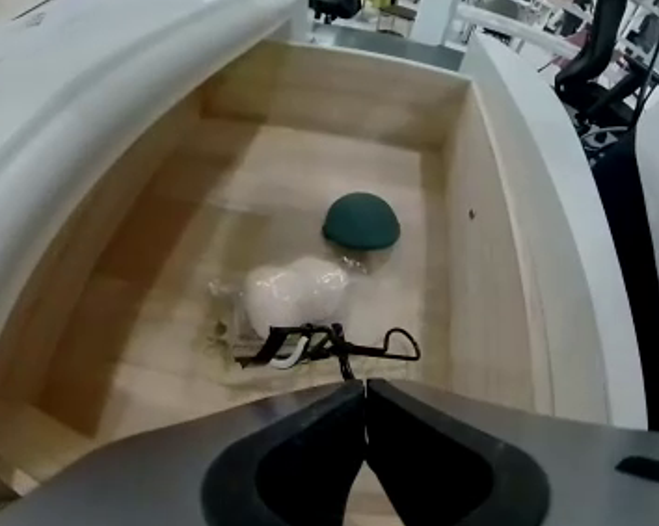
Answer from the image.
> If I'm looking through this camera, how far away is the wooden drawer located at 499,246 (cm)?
13.2
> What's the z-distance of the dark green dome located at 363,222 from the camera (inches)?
8.0
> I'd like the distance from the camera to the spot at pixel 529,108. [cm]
13.2
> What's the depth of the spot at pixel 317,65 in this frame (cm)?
20.2
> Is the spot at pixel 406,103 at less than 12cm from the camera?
No.
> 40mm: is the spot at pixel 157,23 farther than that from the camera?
Yes.
